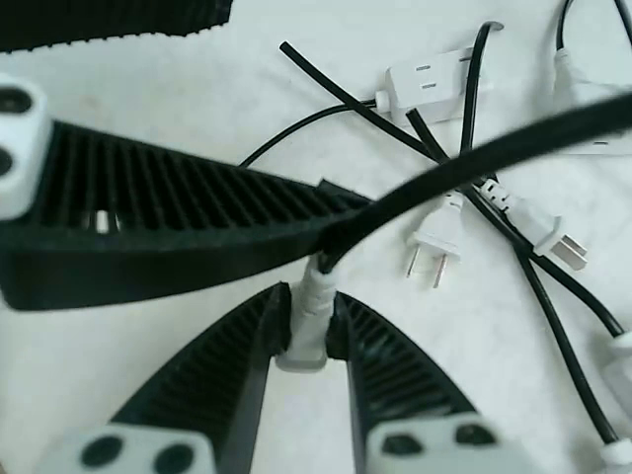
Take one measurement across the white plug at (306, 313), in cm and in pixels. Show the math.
Actual size: about 1.1 cm
Edge pixels: (292, 310), (329, 318)
Apparent size = sqrt((329 - 292)^2 + (318 - 310)^2) = 38 px
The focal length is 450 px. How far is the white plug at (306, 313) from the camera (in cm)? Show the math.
Depth = focal length * actual size / apparent size = 450 * 1.1 / 38 = 13.0 cm
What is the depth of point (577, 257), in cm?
19.2
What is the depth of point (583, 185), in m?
0.218
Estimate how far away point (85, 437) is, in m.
0.071
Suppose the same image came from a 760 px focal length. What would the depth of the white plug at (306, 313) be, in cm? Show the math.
Depth = focal length * actual size / apparent size = 760 * 1.1 / 38 = 22.0 cm
